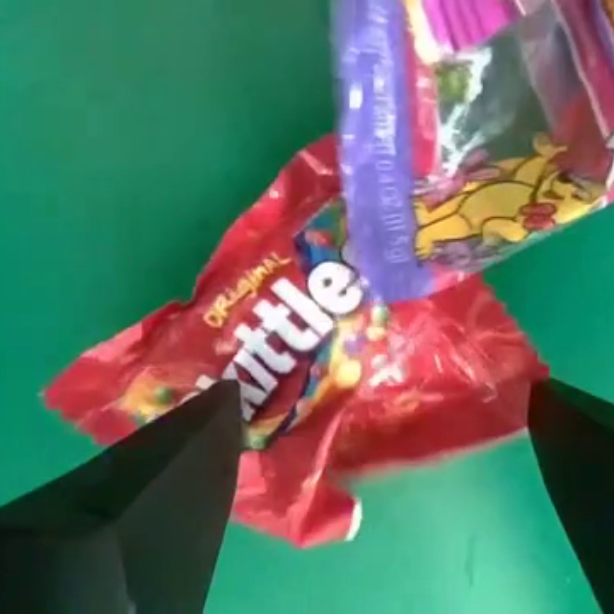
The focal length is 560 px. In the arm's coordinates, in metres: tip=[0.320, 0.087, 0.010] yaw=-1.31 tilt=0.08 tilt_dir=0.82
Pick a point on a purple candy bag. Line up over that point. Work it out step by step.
Purple candy bag: pixel (536, 118)
Spot straight below the gripper: (395, 397)
Error right in the picture: about 0.022 m
Error up in the picture: about 0.053 m
Picture right, in the arm's axes = (cos(yaw), sin(yaw)) = (cos(-1.31), sin(-1.31)) = (0.258, -0.966)
Picture up, in the arm's axes = (-sin(yaw), cos(yaw)) = (0.966, 0.258)
Move = error right * picture right + error up * picture up = 0.022 * (0.258, -0.966) + 0.053 * (0.966, 0.258) = (0.057, -0.008) m
New position = tip + move = (0.320, 0.087) + (0.057, -0.008) = (0.377, 0.079) m
Length of the move = sqrt(0.057^2 + (-0.008)^2) = 0.058 m
Lined up before the move (within 0.02 m)? 0.058 >= 0.02, so no
